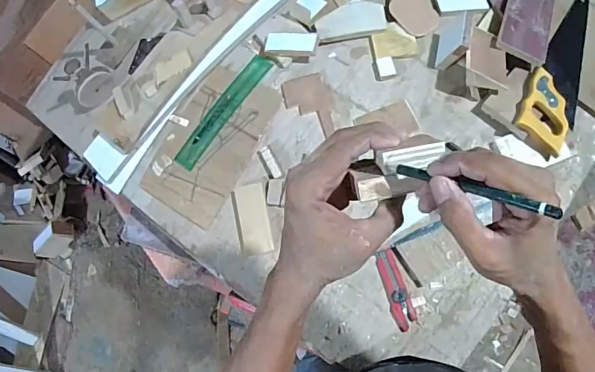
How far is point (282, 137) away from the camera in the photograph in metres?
0.815

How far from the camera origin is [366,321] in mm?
714

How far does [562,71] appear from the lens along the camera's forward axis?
72.7 centimetres

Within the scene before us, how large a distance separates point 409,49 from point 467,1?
17.9 cm

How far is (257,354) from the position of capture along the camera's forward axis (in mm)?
352

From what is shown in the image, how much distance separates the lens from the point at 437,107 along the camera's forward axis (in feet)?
2.592

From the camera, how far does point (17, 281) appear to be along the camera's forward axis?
1.631 metres

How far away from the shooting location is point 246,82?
2.844 ft

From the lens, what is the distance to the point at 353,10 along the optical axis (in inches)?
32.82

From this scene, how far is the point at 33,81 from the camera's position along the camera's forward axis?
4.324 feet

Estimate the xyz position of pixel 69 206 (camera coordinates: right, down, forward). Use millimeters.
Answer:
(-940, 41, 1701)

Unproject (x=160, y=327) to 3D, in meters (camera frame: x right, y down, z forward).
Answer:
(-0.510, 0.488, 1.541)

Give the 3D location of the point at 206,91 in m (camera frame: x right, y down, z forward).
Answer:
(-0.181, -0.190, 0.877)
